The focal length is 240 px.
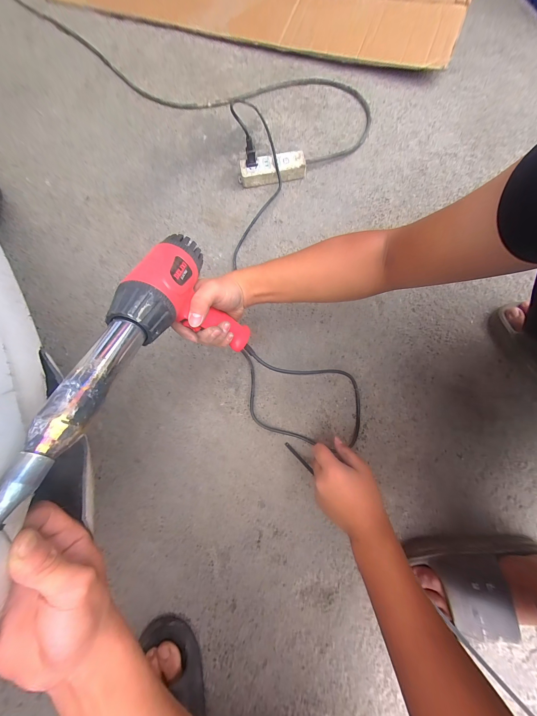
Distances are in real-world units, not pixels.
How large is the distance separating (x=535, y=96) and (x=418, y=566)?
41.86 inches

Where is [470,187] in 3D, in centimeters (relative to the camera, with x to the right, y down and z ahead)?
(47.4, -40.0, 56.8)

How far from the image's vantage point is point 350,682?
1.291 ft

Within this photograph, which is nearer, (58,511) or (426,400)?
(58,511)

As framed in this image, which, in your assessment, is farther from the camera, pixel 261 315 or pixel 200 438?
pixel 261 315

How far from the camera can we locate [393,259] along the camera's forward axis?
1.081ft

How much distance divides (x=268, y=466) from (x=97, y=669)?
30.6 cm

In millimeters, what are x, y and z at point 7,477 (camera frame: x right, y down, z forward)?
(-150, 69, 139)

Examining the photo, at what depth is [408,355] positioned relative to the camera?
497 millimetres

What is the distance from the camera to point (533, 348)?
0.472 m

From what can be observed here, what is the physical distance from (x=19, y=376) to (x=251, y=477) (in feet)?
1.234

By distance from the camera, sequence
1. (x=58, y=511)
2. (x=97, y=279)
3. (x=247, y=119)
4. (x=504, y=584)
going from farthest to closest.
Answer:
(x=247, y=119)
(x=97, y=279)
(x=504, y=584)
(x=58, y=511)

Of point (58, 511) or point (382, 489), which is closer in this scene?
point (58, 511)

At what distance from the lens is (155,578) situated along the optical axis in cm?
42.2

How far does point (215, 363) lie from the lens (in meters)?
0.506

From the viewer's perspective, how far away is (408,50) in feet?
2.012

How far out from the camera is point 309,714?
38.8cm

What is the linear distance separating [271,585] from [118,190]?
3.005 ft

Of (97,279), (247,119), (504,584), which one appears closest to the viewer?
(504,584)

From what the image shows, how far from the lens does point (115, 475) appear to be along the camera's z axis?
1.504 ft

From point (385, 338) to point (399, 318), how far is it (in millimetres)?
55

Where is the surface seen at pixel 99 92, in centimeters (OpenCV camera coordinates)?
(-45.4, -71.5, 65.0)

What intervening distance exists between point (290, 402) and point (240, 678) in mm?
451
